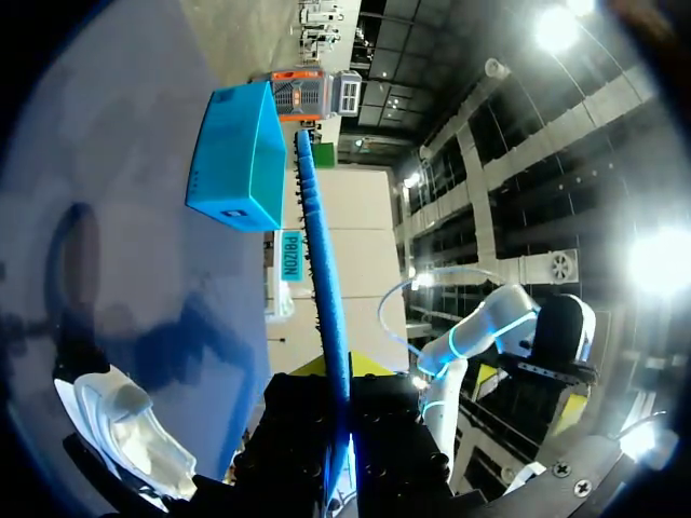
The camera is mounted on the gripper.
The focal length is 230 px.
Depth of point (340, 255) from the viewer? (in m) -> Close to 2.466 m.
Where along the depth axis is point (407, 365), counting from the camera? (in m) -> About 2.158 m from the camera.
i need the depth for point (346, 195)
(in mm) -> The camera is 2632 mm from point (346, 195).
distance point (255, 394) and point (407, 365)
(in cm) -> Estimated: 183.6 cm.
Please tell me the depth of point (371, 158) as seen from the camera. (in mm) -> That's 7265 mm.
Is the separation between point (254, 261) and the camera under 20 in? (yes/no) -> no
